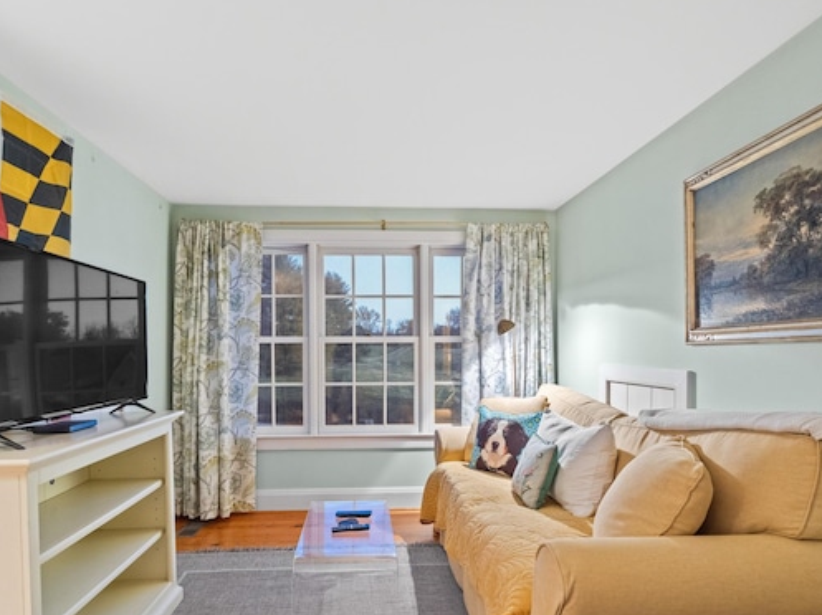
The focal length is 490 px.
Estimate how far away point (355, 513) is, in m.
2.645
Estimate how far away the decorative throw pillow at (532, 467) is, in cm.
242.8
